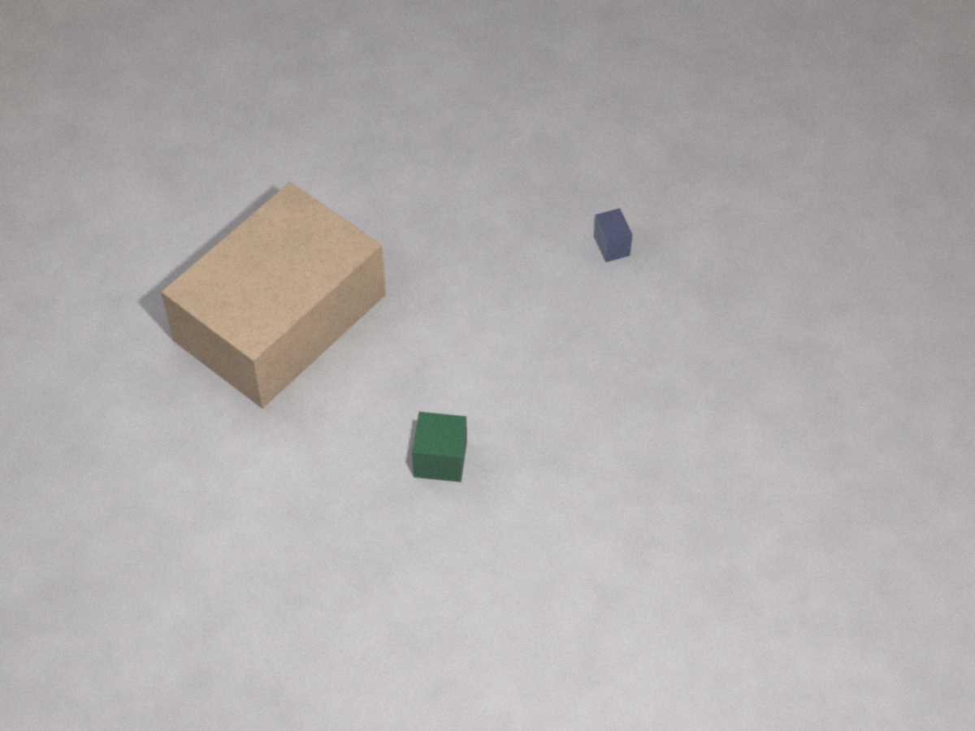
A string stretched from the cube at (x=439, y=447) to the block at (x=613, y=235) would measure 0.3 metres.
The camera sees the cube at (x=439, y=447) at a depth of 1.9 metres.
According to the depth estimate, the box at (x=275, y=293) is 1.9 metres from the camera.
